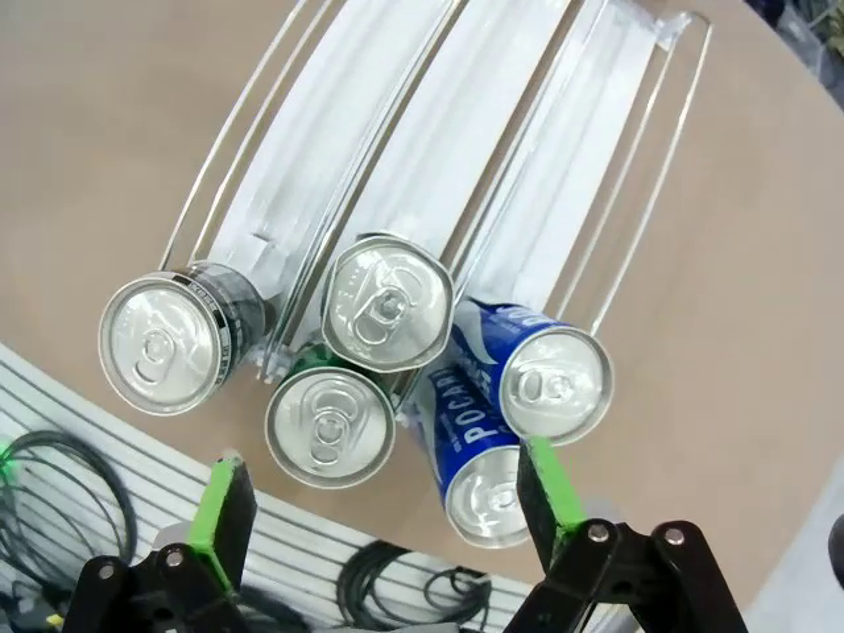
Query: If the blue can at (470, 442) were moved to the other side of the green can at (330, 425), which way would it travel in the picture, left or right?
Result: left
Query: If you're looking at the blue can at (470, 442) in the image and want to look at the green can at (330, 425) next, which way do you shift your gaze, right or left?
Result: left
